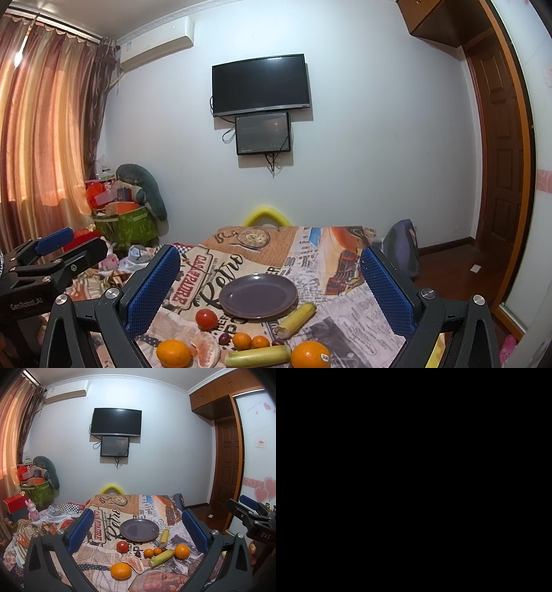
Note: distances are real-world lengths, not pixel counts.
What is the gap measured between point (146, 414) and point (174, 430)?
54.5 cm

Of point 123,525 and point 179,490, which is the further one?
point 179,490

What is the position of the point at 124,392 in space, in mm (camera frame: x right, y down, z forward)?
(-233, -1427, 1315)

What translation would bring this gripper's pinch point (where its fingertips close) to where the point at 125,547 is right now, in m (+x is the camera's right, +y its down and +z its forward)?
(-0.046, 0.226, 0.210)

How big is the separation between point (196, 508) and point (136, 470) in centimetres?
156.8

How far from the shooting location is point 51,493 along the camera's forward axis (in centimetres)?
122.3

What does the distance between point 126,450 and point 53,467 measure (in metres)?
1.14

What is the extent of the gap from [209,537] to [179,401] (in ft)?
7.44

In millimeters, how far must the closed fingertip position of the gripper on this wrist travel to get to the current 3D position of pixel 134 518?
483

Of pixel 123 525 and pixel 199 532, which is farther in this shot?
pixel 123 525

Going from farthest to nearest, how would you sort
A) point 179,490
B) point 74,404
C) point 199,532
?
1. point 179,490
2. point 74,404
3. point 199,532

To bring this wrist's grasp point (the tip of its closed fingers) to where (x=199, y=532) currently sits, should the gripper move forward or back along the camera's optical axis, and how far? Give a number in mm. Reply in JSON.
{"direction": "back", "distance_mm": 58}

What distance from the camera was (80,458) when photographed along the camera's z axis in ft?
4.50

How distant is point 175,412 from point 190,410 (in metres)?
0.42

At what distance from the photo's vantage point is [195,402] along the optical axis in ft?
4.68

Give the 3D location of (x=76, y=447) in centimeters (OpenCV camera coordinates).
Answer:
(-90.7, -46.1, 132.9)

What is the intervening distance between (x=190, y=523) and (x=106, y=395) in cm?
191.4

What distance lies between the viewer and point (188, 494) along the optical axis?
75.49 inches

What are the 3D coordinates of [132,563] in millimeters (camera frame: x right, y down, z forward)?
(-21, 284, 271)

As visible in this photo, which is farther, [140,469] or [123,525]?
[140,469]

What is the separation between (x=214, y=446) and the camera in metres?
1.83

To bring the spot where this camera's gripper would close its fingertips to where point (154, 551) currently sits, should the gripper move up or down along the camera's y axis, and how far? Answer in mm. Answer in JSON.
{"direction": "down", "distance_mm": 240}

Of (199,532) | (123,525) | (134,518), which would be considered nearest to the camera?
(199,532)

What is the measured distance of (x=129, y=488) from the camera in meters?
1.62

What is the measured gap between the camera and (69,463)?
52.55 inches

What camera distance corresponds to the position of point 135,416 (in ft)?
4.52

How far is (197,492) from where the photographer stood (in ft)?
6.50
